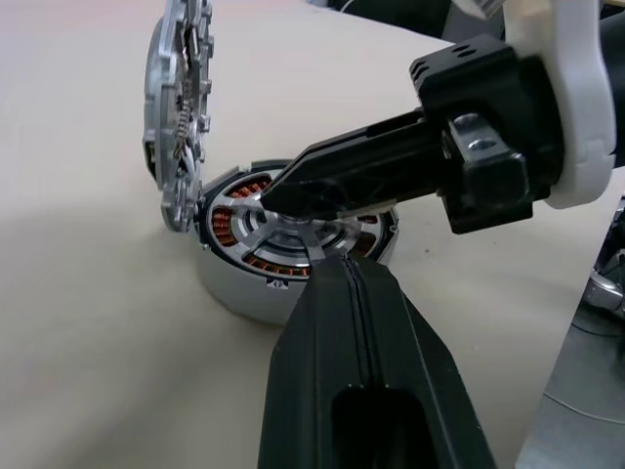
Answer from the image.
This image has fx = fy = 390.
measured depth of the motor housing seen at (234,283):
14.9cm.
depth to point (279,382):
6.2cm.
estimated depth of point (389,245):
16.6cm.
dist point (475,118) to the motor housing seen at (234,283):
10.0cm.
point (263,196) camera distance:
15.5cm.
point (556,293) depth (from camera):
19.2cm.
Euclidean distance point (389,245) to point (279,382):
11.3cm.
